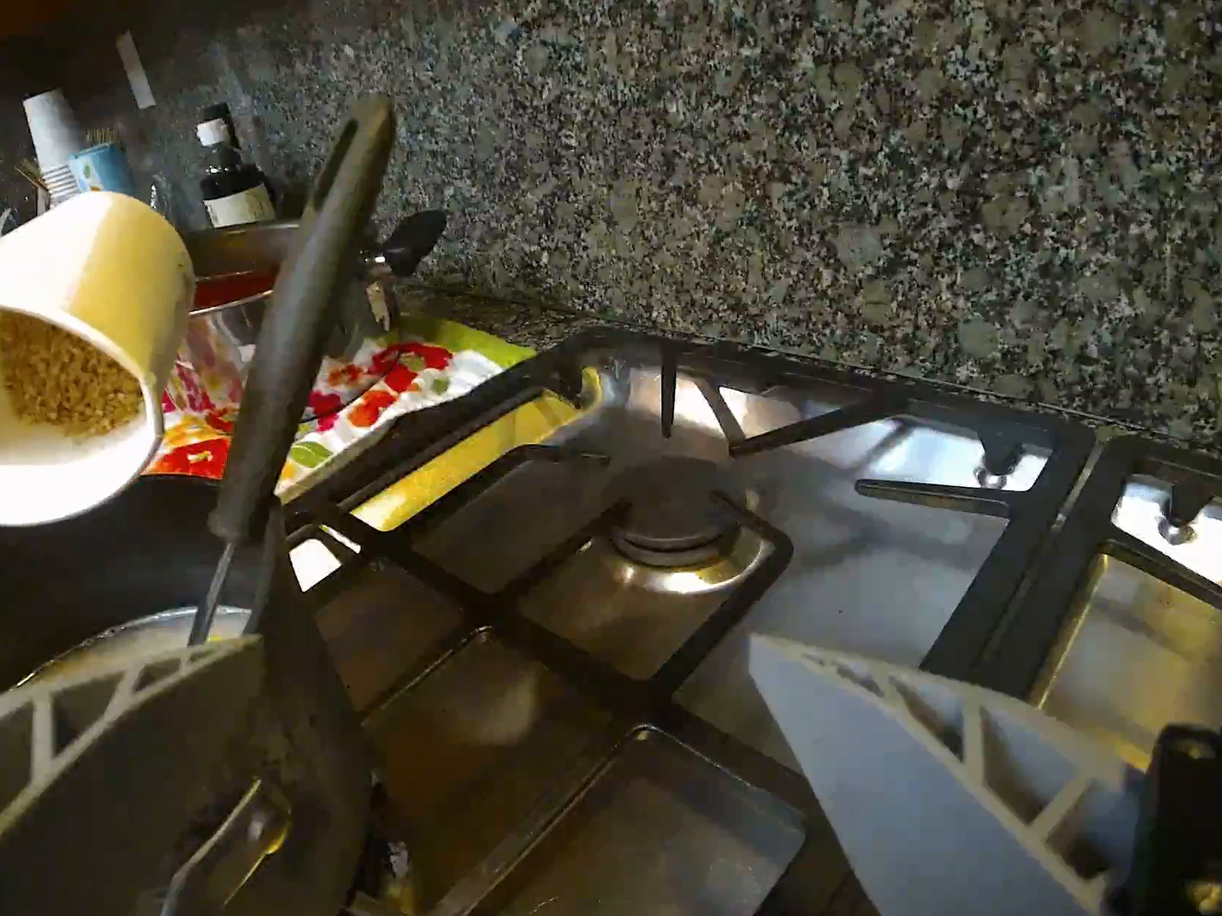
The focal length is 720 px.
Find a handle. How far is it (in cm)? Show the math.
Pixel: (290, 346)
Endpoints: (224, 541), (375, 95)
Apparent size = sqrt((375 - 224)^2 + (541 - 95)^2) = 471 px
Actual size: about 12.3 cm
Depth = focal length * actual size / apparent size = 720 * 12.3 / 471 = 18.8 cm
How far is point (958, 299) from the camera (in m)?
0.374
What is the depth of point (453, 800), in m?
0.227
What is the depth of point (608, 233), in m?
0.534
